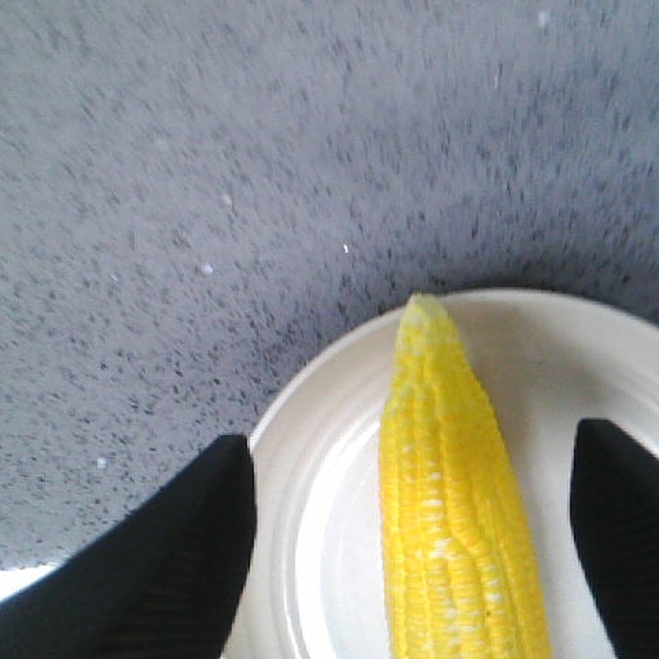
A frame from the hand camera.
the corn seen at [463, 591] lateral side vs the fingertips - right
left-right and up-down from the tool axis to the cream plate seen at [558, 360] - 5 centimeters to the right, then 3 centimeters down
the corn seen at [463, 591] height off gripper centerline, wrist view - 7 centimeters down
